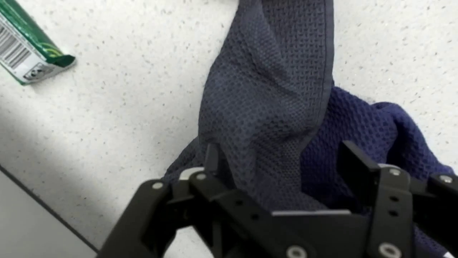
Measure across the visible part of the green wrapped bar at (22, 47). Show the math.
Physical size ≈ 4.4 cm
Edge pixels: (4, 67), (41, 28)
Size in pixels = √((41 − 4)² + (67 − 28)²) = 54 px
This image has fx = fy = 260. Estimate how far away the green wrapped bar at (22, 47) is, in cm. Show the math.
Depth = focal length × physical size / size in pixels = 260 × 4.4 / 54 = 21.2 cm
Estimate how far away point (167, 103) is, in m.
0.255
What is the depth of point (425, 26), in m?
0.220
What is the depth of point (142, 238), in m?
0.083
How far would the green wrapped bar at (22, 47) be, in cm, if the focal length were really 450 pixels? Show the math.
Depth = focal length × physical size / size in pixels = 450 × 4.4 / 54 = 36.7 cm
